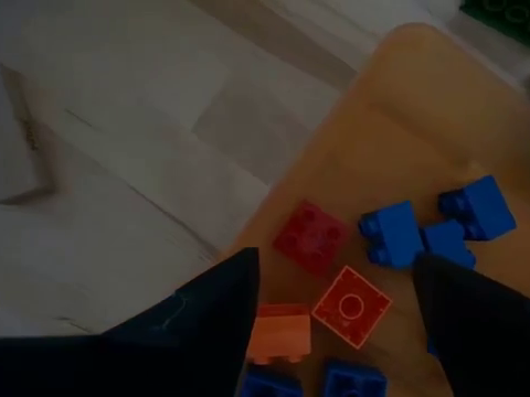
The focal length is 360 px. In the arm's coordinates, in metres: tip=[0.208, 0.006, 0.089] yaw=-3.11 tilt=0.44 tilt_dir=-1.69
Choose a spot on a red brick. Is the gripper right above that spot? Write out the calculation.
Red brick: at (311, 236)
Where the gripper would land: (316, 245)
Error right in the image ≈ -0.003 m
Error up in the image ≈ 0.005 m
Image right, in the arm's axes = (cos(yaw), sin(yaw)) = (cos(-3.11), sin(-3.11)) = (-1.000, -0.032)
Image up, in the arm's axes = (-sin(yaw), cos(yaw)) = (0.032, -1.000)
Move = error right × image right + error up × image up = -0.003 × (-1.000, -0.032) + 0.005 × (0.032, -1.000) = (0.003, -0.005) m
Goal = tip + move = (0.208, 0.006) + (0.003, -0.005) = (0.211, 0.001) m
Length of the move = √(0.003² + (-0.005)²) = 0.006 m
Lined up (within 0.02 m)? 0.006 < 0.02, so yes
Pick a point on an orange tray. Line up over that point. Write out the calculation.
Orange tray: at (469, 121)
Where the gripper would land: (316, 245)
Error right in the image ≈ 0.084 m
Error up in the image ≈ 0.067 m
Image right, in the arm's axes = (cos(yaw), sin(yaw)) = (cos(-3.11), sin(-3.11)) = (-1.000, -0.032)
Image up, in the arm's axes = (-sin(yaw), cos(yaw)) = (0.032, -1.000)
Move = error right × image right + error up × image up = 0.084 × (-1.000, -0.032) + 0.067 × (0.032, -1.000) = (-0.082, -0.070) m
Goal = tip + move = (0.208, 0.006) + (-0.082, -0.070) = (0.126, -0.064) m
Length of the move = √((-0.082)² + (-0.070)²) = 0.108 m
Lined up before the move (within 0.02 m)? 0.108 ≥ 0.02, so no
